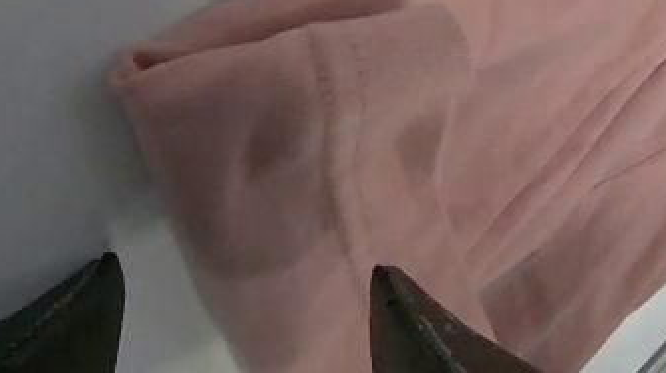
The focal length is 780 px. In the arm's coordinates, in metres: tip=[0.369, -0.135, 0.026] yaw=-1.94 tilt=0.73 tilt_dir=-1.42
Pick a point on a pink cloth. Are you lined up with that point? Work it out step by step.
Pink cloth: pixel (507, 94)
Going straight down, the gripper lands at: (229, 268)
Gap right in the picture ≈ 0.092 m
Gap up in the picture ≈ 0.010 m
Picture right, in the arm's axes = (cos(yaw), sin(yaw)) = (cos(-1.94), sin(-1.94)) = (-0.361, -0.933)
Picture up, in the arm's axes = (-sin(yaw), cos(yaw)) = (0.933, -0.361)
Move = gap right * picture right + gap up * picture up = 0.092 * (-0.361, -0.933) + 0.010 * (0.933, -0.361) = (-0.024, -0.089) m
New position = tip + move = (0.369, -0.135) + (-0.024, -0.089) = (0.345, -0.224) m
Distance to move = sqrt((-0.024)^2 + (-0.089)^2) = 0.092 m
Lined up (within 0.02 m)? 0.092 >= 0.02, so no
